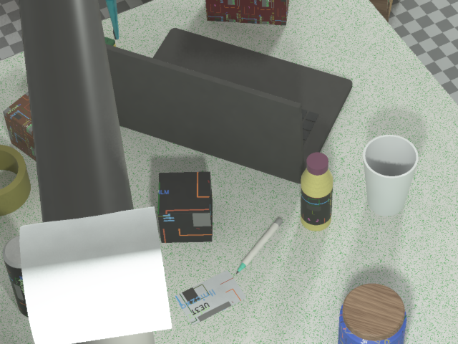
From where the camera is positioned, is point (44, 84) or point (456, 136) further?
point (456, 136)

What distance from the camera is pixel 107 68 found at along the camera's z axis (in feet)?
3.796

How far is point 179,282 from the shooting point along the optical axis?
183.3 cm

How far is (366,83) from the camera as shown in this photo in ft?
6.712

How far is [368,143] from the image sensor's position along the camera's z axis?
1.837m

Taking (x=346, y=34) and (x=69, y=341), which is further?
(x=346, y=34)

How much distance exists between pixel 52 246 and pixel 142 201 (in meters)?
0.944

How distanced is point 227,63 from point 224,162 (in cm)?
18.8

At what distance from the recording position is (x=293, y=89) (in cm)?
202.8

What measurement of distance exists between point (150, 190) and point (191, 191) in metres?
0.113

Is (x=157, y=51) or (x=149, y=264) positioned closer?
(x=149, y=264)

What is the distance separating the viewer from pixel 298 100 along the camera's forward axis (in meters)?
2.013

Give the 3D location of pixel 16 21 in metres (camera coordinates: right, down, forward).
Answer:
(-0.527, -0.371, 3.244)

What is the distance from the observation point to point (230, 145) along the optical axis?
1919 mm

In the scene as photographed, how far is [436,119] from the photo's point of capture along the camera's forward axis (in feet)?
6.551

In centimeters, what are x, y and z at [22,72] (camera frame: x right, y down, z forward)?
(-32.9, -15.9, 208.6)

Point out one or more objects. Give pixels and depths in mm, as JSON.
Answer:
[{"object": "bottle", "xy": [316, 193], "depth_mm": 1806}, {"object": "laptop", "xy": [226, 105], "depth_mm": 1830}]

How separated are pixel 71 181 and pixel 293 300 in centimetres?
82.1
